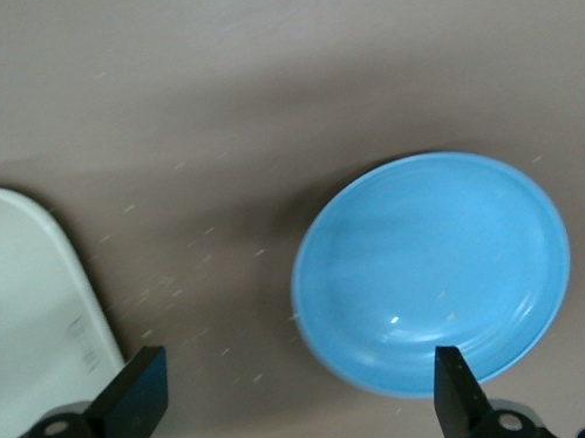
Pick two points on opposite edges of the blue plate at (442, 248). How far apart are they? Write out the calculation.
True size: about 20.1 cm
Opposite edges: (295, 310), (566, 236)
Size in pixels = sqrt((566 - 295)^2 + (310 - 236)^2) = 281 px
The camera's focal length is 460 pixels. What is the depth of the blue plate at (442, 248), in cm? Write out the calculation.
Depth = focal length * true size / size in pixels = 460 * 20.1 / 281 = 32.9 cm
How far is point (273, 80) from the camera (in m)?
0.300
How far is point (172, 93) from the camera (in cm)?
29.9
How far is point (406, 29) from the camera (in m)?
0.294
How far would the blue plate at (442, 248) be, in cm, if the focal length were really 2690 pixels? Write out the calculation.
Depth = focal length * true size / size in pixels = 2690 * 20.1 / 281 = 192.4 cm
